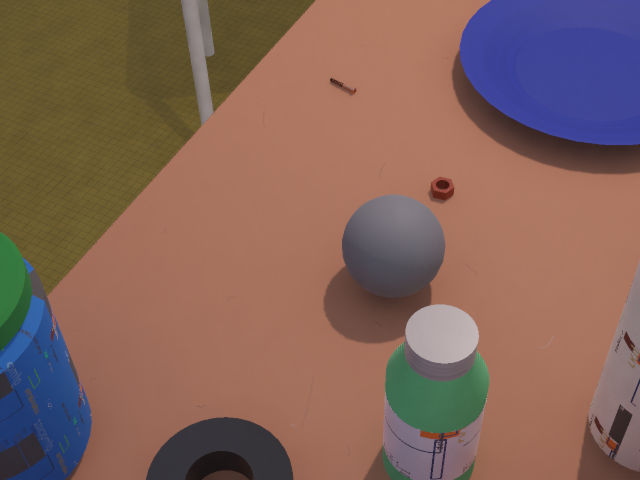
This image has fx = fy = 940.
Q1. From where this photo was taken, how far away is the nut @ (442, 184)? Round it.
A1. 0.58m

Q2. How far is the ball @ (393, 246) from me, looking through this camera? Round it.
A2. 0.49m

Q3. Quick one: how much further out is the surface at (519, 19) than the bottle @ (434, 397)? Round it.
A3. 0.29m

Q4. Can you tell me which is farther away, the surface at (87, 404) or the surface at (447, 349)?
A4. the surface at (87, 404)

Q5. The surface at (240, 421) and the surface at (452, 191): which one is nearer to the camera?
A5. the surface at (240, 421)

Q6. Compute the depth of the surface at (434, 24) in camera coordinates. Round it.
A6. 0.70m

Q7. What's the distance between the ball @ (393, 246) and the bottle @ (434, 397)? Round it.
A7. 0.12m

